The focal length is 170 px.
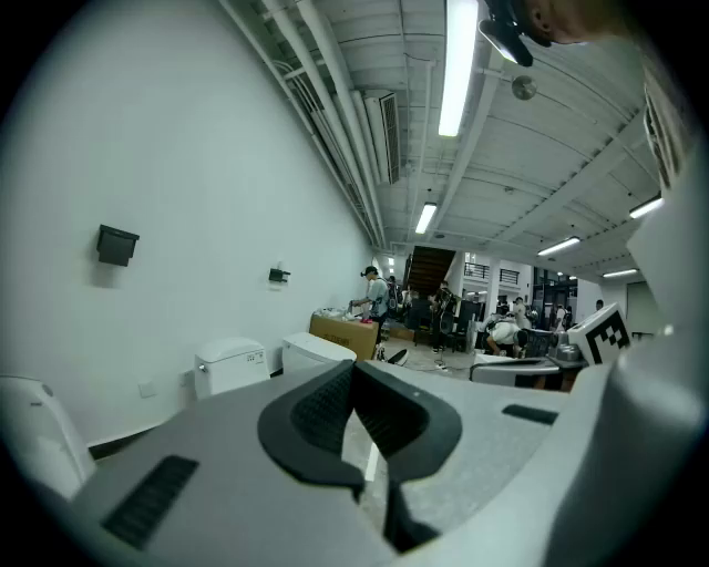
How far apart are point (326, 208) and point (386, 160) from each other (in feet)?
3.270

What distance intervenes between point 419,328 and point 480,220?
295.8 centimetres

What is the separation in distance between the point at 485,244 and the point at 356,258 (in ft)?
12.017

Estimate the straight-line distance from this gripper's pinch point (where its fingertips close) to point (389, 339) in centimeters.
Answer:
419.2

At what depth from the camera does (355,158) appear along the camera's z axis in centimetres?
176.9

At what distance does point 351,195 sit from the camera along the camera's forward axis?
263.7cm

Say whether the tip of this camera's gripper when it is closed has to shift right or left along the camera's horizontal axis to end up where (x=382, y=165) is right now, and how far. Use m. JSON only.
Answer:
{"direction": "right", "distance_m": 0.373}

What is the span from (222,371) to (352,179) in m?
2.577

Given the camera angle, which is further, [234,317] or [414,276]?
[414,276]

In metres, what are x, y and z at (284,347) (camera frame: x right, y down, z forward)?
(-0.647, 0.632, 1.420)

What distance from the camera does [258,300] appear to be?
1.234 m

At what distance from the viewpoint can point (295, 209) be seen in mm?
1506

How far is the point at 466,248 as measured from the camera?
4089mm

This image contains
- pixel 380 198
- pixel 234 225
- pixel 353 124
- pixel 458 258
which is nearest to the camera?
pixel 234 225

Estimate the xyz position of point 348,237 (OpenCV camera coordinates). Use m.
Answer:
(-0.103, -0.785, 3.067)

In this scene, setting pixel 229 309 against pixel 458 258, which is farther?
pixel 458 258

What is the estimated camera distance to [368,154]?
169.6 centimetres

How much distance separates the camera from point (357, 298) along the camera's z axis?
4307 mm

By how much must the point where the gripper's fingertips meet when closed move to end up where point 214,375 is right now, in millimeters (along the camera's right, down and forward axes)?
(-672, 408, 479)

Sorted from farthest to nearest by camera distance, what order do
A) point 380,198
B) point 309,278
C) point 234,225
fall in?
point 380,198, point 309,278, point 234,225

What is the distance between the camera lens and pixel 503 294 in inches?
154.29

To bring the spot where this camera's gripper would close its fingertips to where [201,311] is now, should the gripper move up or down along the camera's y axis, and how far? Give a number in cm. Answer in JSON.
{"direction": "down", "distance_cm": 13.9}

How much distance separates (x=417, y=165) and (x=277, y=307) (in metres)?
2.564

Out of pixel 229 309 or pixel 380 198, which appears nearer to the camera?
pixel 229 309

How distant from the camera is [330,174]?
2.021m

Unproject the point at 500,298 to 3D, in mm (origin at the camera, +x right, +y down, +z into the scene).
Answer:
(4263, 560, 3936)

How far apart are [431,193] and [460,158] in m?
1.059
